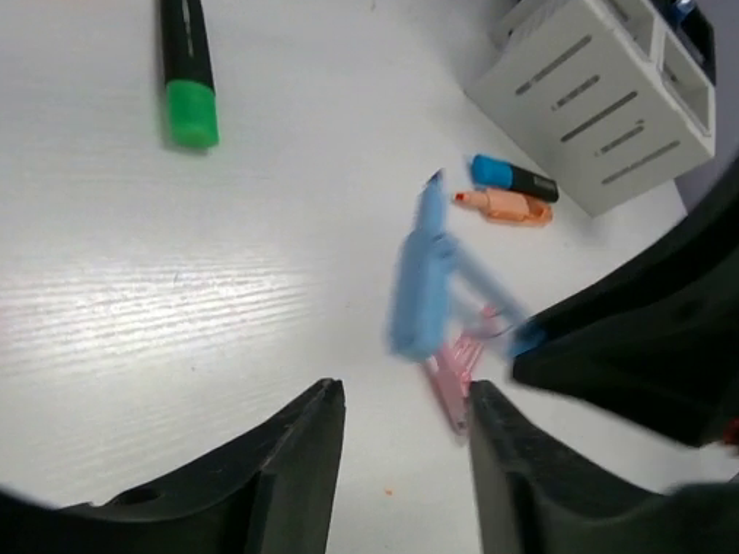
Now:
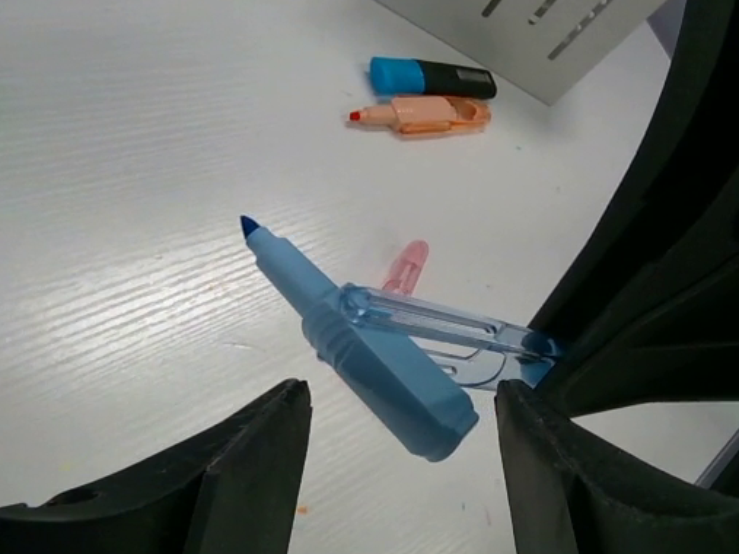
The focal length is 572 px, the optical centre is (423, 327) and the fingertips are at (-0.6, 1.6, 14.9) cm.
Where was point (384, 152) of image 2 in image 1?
[474, 228]
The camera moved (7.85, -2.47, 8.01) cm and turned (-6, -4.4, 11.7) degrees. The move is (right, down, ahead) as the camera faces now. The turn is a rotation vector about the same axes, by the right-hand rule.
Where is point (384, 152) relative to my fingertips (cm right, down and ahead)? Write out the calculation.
In image 1: (474, 228)
Lens distortion: small
With the camera's turn undone = (474, 228) rotated by (6, 4.4, -11.7) degrees = (492, 151)
Disparity in x = 492 − 384 = 108 px
Pixels from centre = 492 − 423 = 69 px
Depth = (focal length × move right − pixels from centre × move ahead) / disparity = (572 × 7.85 − 69 × 8.01) / 108 = (4490.2 − 552.69) / 108 = 3937.51 / 108 = 36.5 cm
Right of the camera = (x − centre x) × depth / focal length = (384 − 423) × 36.5 / 572 = -2.5 cm
Down from the camera = (y − centre y) × depth / focal length = (152 − 327) × 36.5 / 572 = -11.2 cm
Offset = (right, down, depth) − fingertips = (-2.5, -11.2, 36.5) − (-0.6, 1.6, 14.9) = (-1.9, -12.8, 21.6) cm
Is that point where the fingertips would close? no
